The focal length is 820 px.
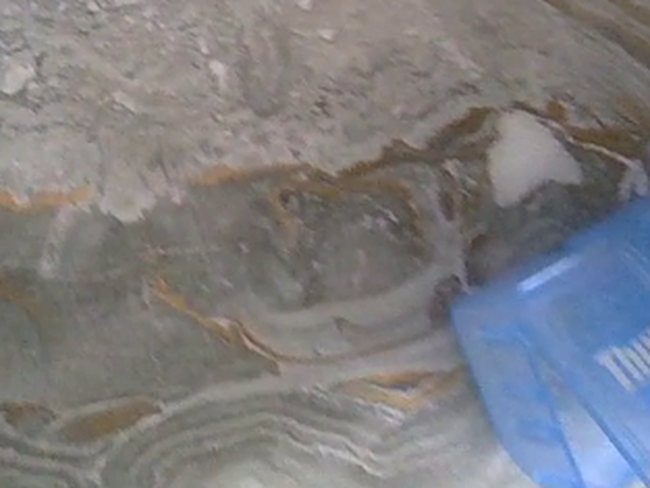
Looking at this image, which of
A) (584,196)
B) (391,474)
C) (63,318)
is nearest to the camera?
(63,318)

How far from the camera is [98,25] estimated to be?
13.1cm

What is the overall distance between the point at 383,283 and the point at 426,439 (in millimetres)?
30

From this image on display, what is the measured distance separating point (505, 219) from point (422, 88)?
0.030 metres

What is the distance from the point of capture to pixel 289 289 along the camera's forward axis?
0.465 ft

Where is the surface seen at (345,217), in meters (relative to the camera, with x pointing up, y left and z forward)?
(0.005, -0.004, 0.147)

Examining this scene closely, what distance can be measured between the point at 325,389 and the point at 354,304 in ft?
0.052

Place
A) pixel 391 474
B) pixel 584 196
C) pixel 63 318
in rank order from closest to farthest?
1. pixel 63 318
2. pixel 391 474
3. pixel 584 196

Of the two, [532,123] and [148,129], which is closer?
[148,129]

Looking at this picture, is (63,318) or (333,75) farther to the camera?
(333,75)

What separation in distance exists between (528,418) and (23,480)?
0.273 feet

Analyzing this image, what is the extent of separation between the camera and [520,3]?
6.50 inches

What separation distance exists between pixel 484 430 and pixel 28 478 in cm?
8.2

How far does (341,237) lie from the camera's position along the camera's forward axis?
14.6cm

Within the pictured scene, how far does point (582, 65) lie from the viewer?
17.1 cm

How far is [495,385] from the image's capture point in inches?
5.74

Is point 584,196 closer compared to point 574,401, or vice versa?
point 574,401

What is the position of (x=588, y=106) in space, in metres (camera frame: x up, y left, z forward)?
(0.028, -0.055, 0.171)

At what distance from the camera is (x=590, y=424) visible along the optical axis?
138mm

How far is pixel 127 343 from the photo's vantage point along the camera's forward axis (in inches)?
5.13

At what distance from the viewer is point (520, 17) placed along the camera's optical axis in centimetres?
16.5

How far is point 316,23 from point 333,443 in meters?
0.075

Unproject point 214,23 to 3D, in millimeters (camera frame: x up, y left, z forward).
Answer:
(38, 19, 139)
